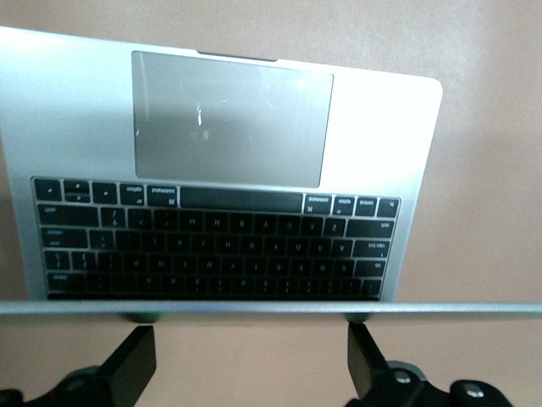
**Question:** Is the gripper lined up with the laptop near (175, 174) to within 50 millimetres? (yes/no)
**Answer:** no

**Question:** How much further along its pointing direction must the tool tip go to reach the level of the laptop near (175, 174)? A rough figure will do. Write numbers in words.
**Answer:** seventy-nine millimetres

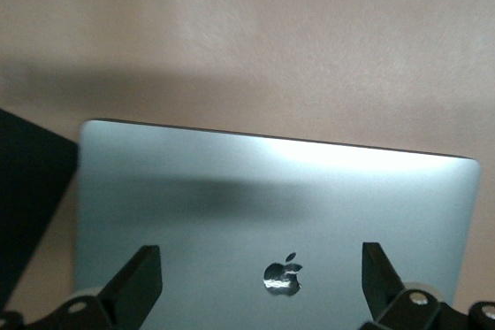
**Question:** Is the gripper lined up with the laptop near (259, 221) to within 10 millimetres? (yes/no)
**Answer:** no

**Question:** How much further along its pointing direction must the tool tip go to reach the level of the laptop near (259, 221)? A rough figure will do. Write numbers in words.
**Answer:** ninety-three millimetres

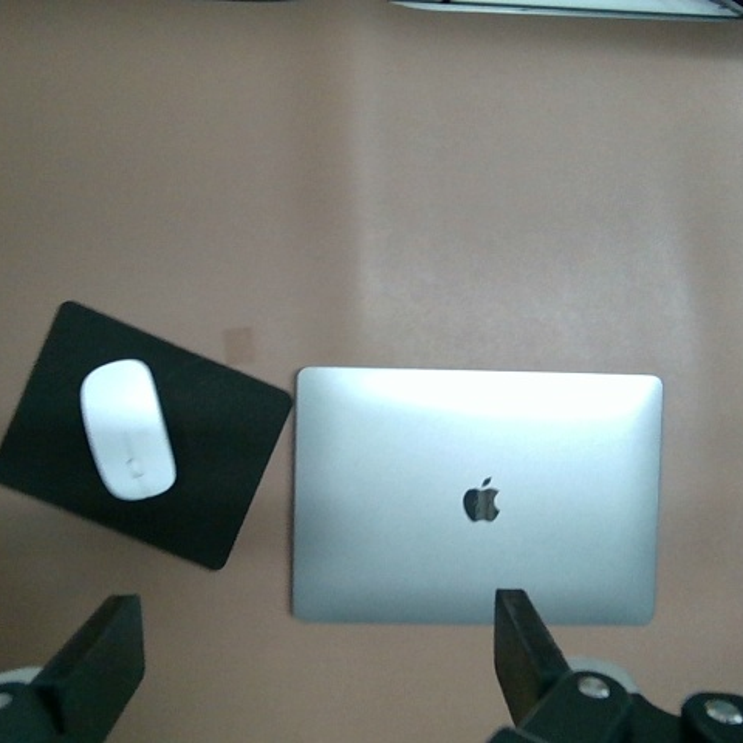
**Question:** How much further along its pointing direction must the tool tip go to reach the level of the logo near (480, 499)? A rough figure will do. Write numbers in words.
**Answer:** three hundred twenty-seven millimetres

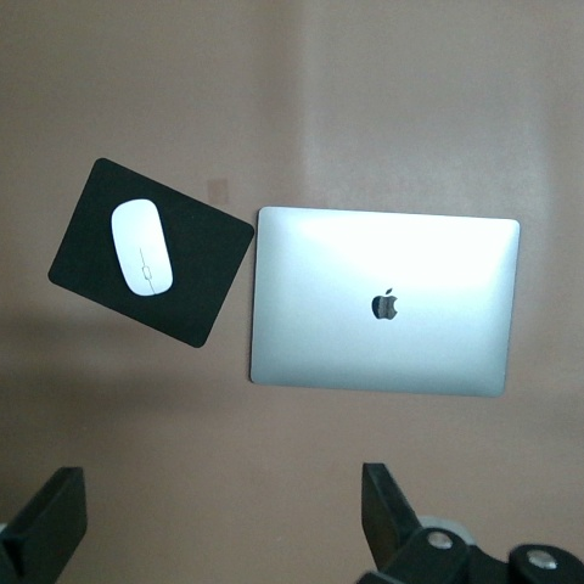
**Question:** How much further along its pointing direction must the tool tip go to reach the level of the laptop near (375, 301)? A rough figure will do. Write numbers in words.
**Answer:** three hundred ninety-four millimetres

